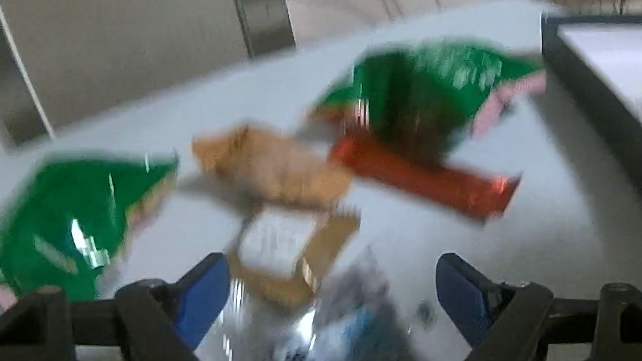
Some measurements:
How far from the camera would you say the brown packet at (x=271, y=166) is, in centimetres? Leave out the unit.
25.7
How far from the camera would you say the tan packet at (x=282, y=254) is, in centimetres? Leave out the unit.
20.2
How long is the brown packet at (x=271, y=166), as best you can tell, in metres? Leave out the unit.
0.085
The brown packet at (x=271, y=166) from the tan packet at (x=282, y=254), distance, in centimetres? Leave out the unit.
6.7
